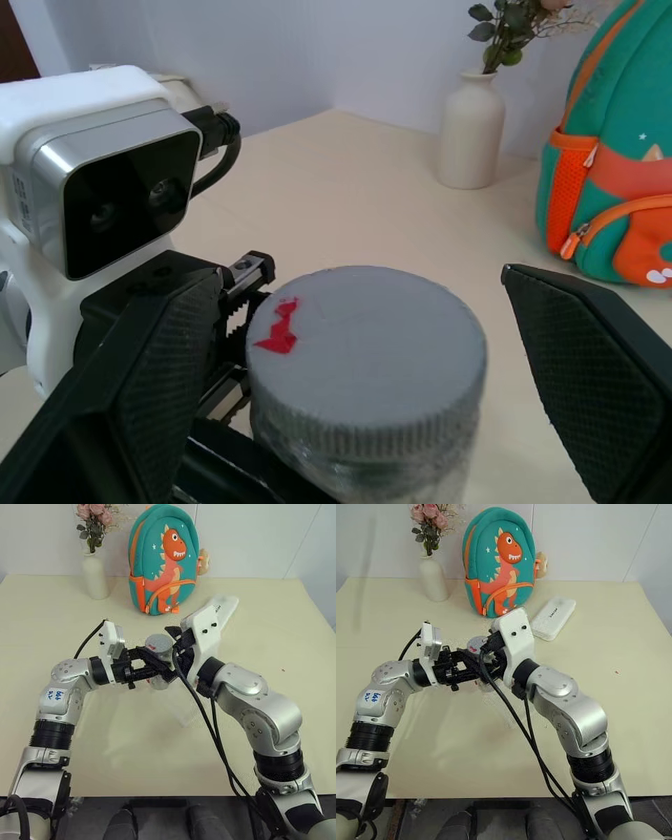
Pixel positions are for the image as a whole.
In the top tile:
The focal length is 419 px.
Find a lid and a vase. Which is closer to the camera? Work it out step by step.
Lid: pixel (367, 357), depth ≈ 7.6 cm
Vase: pixel (473, 131), depth ≈ 49.6 cm
Compare the depths: 7.6 < 49.6
Closer: lid
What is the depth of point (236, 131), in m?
0.149
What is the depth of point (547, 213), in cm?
37.9
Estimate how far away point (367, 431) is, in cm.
6.5
